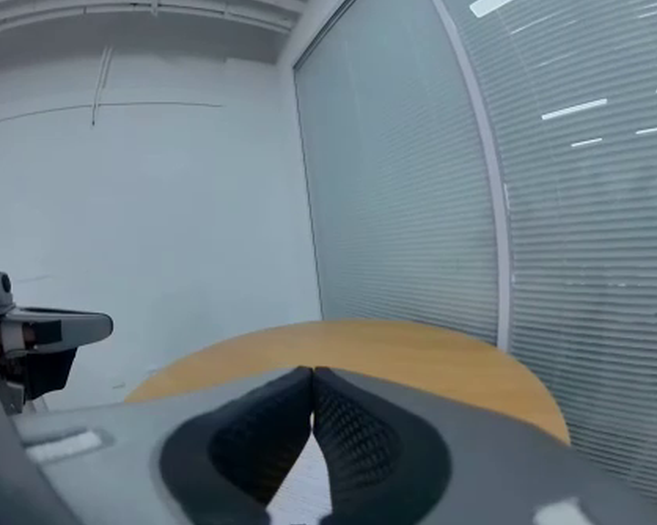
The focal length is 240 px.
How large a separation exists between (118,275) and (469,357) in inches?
66.27

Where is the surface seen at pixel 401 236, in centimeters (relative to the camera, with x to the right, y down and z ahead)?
(30.2, -10.5, 95.9)

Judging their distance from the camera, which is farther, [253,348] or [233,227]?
[233,227]

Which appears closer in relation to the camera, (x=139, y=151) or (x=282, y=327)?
(x=282, y=327)

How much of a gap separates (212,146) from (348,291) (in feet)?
4.225

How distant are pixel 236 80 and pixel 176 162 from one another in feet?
2.734

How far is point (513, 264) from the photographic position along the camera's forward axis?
0.617 m

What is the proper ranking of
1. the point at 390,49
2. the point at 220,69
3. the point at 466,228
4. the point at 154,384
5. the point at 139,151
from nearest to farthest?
the point at 154,384 < the point at 466,228 < the point at 390,49 < the point at 139,151 < the point at 220,69

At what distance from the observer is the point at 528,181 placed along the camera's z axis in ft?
1.767

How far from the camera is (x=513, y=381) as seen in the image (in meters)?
0.423

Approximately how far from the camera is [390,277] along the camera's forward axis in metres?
1.041

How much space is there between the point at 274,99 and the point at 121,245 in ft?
4.987

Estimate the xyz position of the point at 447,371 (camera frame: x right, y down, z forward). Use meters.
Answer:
(0.286, 0.265, 0.522)

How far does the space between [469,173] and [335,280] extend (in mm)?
911

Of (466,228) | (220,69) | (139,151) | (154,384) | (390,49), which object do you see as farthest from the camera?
(220,69)

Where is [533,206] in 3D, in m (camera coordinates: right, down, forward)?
(0.574, -0.147, 0.542)

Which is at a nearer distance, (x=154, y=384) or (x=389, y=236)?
(x=154, y=384)

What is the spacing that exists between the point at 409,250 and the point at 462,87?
0.628 meters

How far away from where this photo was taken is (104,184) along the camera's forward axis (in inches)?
41.03

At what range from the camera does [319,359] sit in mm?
674

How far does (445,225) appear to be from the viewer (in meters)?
0.789

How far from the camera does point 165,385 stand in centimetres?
53.7

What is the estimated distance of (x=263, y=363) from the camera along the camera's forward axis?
0.668m
